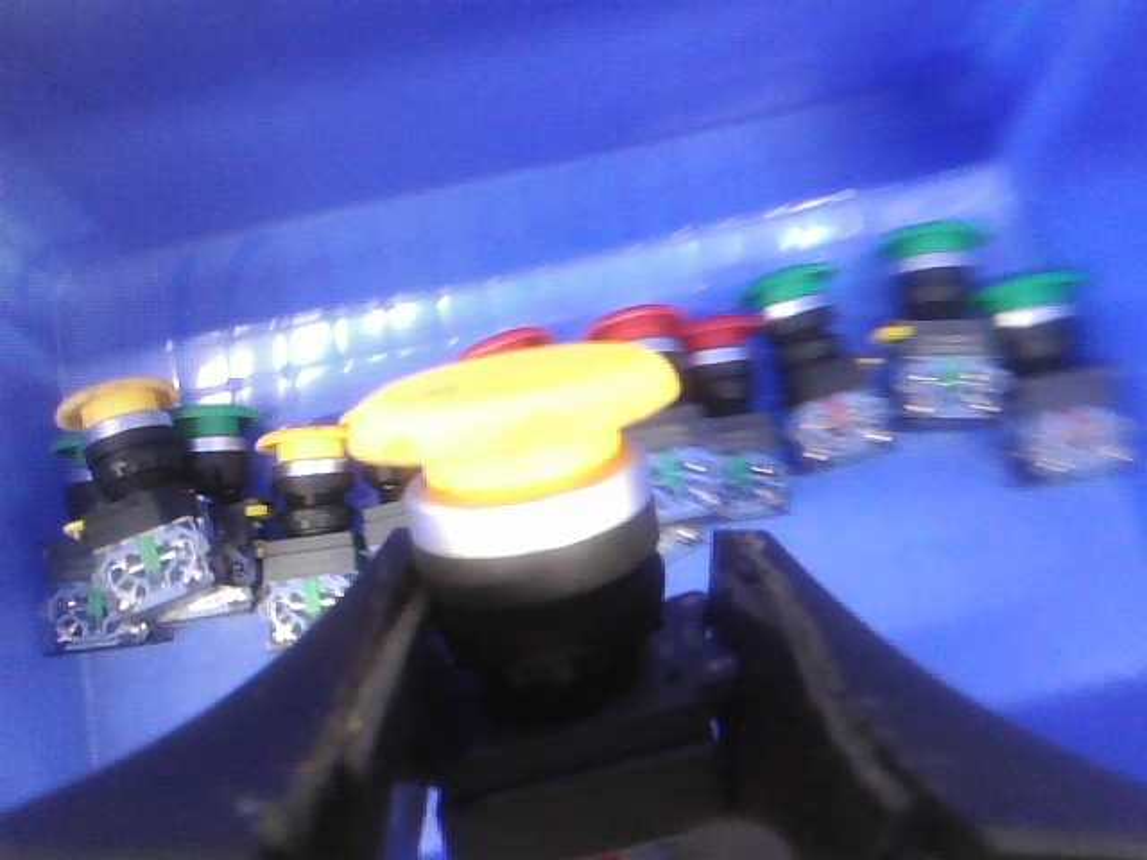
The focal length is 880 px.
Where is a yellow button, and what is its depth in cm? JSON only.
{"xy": [508, 425], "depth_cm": 8.0}
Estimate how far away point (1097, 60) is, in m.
0.30
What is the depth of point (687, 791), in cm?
8.5
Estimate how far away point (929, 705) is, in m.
0.07
